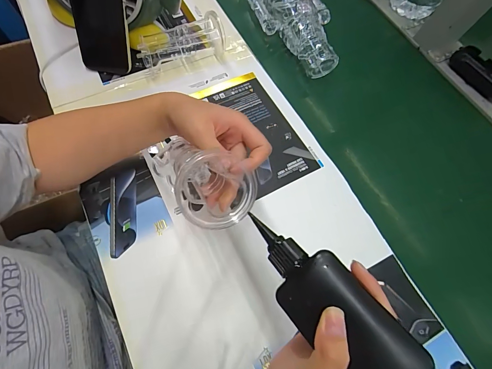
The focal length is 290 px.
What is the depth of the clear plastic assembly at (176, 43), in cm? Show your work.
Edge pixels: (143, 62), (224, 30)
Physical size ≈ 14.1 cm
Apparent size = √((224 - 143)² + (62 - 30)²) = 87 px
Distance from the camera = focal length × physical size / apparent size = 290 × 14.1 / 87 = 47.0 cm
